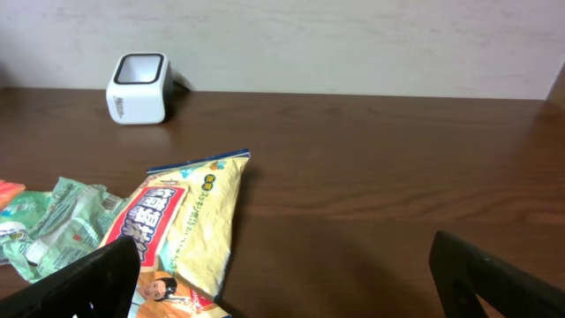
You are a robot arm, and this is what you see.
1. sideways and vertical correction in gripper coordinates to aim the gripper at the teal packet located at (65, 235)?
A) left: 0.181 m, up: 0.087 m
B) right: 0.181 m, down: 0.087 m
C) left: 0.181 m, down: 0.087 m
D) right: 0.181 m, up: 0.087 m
C
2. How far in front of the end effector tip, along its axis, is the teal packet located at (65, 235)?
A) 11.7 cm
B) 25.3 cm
A
